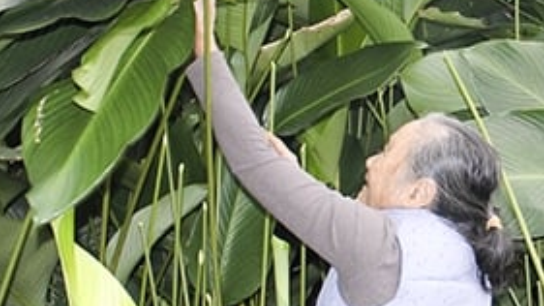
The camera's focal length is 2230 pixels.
Please compute the straight-line distance between pixel column 68, row 179 and the gray sleeve at column 301, row 194. [meters] A rough figure will do. Tell me briefly. -> roughly 0.4 m
How far does the camera sit from the gray sleeve at column 301, row 194 in meters? A rough figure will do. Tell me briefly. -> 3.4 m or so.
Estimate the distance from the camera to pixel column 376, row 272. [meters] A rough figure will do. Tell me briefly. -> Approximately 3.4 m.
what is distance of pixel column 467, row 223 to the camera
[meters] A rough figure will do. Tell me briefly. -> Approximately 3.5 m.
Checking: how far is pixel column 55, row 184 from my camera right now in meters? A rough figure will do. Answer in a sentence. -> Its depth is about 3.1 m.
What's the depth to pixel column 68, row 179 in meters? A rough figure will do. Tell me briefly. -> Estimated at 3.1 m.
What's the 3D distance pixel column 55, row 184 to pixel column 467, row 223 in meters? A rough figure will do. Tell me briefly. -> Approximately 0.7 m.
